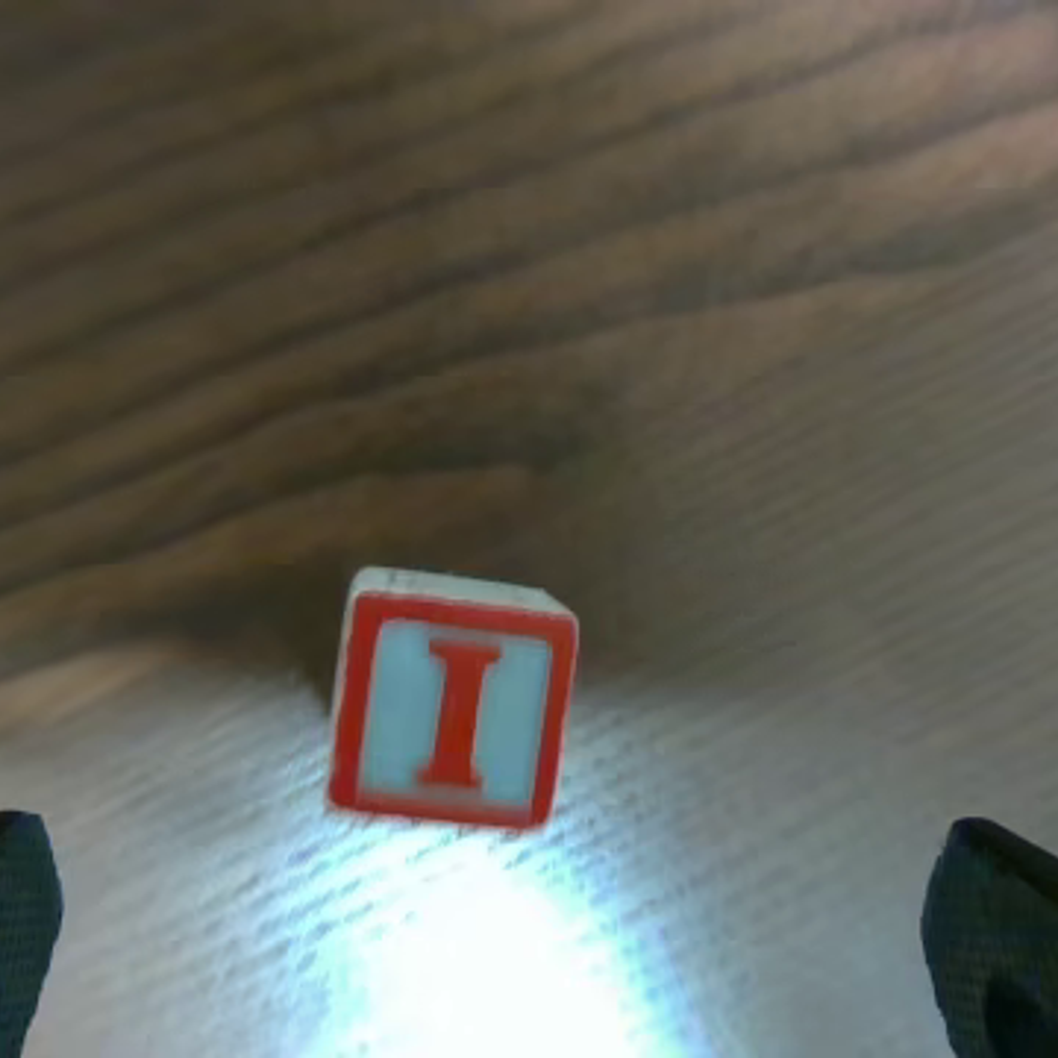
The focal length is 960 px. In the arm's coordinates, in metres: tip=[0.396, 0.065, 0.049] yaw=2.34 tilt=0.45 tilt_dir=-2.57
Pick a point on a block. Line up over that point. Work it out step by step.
Block: pixel (459, 645)
Going straight down, the gripper lands at: (454, 786)
Offset right in the picture ~ 0.000 m
Offset up in the picture ~ 0.019 m
Picture right, in the arm's axes = (cos(yaw), sin(yaw)) = (cos(2.34), sin(2.34)) = (-0.696, 0.718)
Picture up, in the arm's axes = (-sin(yaw), cos(yaw)) = (-0.718, -0.696)
Move = offset right * picture right + offset up * picture up = 0.000 * (-0.696, 0.718) + 0.019 * (-0.718, -0.696) = (-0.014, -0.013) m
Target = tip + move = (0.396, 0.065) + (-0.014, -0.013) = (0.382, 0.052) m
Length of the move = sqrt((-0.014)**2 + (-0.013)**2) = 0.019 m
Lined up before the move (within 0.02 m)? 0.019 < 0.02, so yes
